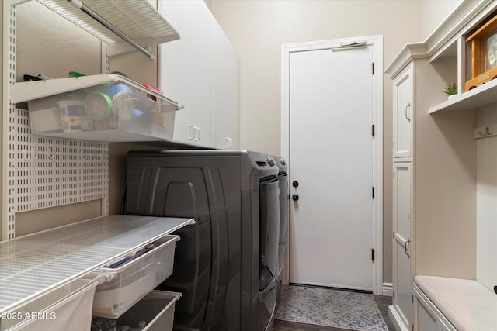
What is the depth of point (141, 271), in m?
0.872
